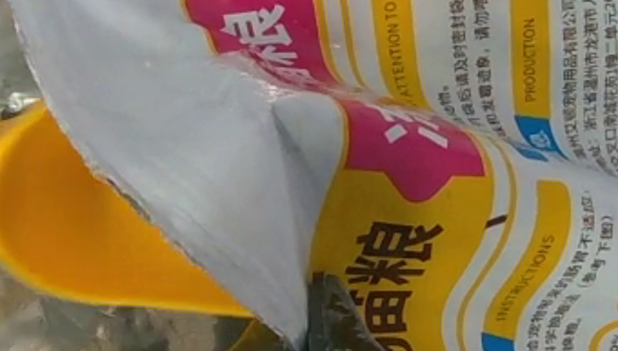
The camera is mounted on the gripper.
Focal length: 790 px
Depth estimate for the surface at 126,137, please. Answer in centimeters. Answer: Approx. 13.3 cm
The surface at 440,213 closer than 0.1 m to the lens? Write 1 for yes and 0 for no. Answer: 0
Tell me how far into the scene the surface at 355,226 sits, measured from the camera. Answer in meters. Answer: Approx. 0.156 m
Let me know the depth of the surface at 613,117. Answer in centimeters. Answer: Approx. 19.6 cm
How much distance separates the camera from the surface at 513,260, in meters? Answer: Approx. 0.167 m
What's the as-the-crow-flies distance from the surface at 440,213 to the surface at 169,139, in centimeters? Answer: Approx. 5.9 cm
